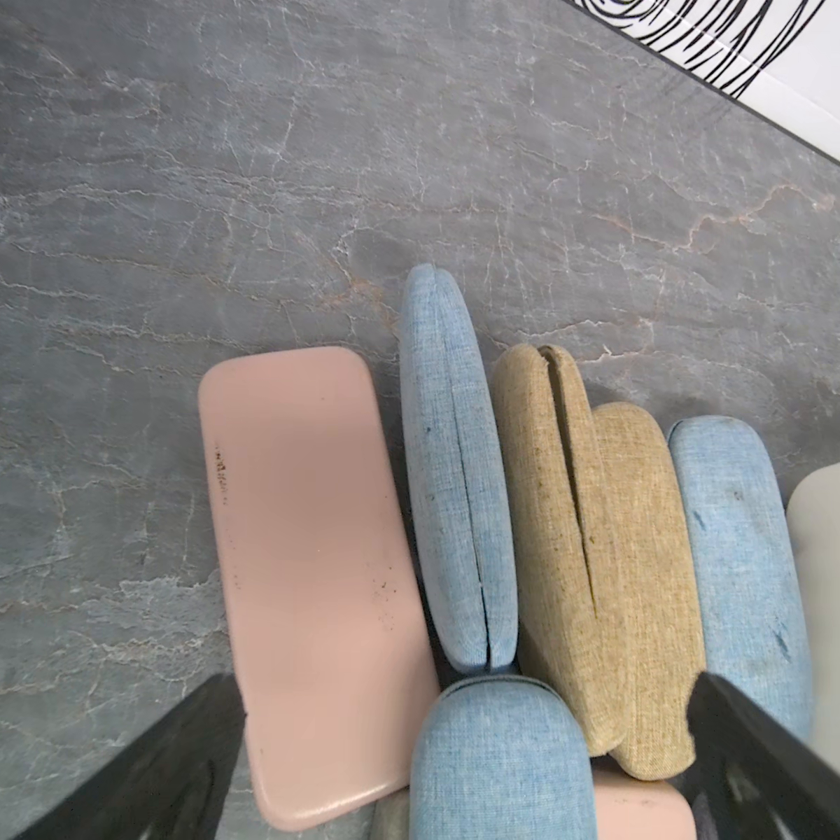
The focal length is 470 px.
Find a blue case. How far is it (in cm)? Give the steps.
Position in the image: (498, 757)
Edge pixels: (414, 756), (587, 756)
Apparent size = 587 − 414 = 173 px
Actual size ≈ 5.7 cm
Distance from the camera = focal length × actual size / apparent size = 470 × 5.7 / 173 = 15.5 cm
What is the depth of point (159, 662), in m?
0.181
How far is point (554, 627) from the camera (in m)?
0.177
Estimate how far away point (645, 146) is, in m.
0.349
